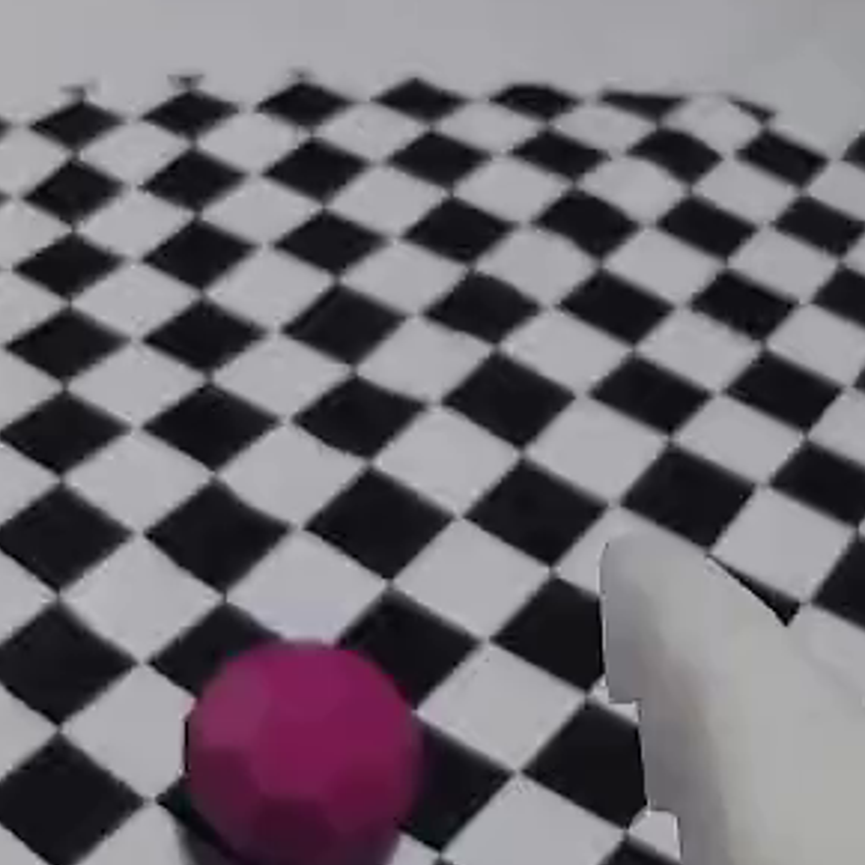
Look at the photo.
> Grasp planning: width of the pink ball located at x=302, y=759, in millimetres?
I'd estimate 35 mm.
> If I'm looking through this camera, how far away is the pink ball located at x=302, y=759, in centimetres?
Somewhere near 21.1 cm.
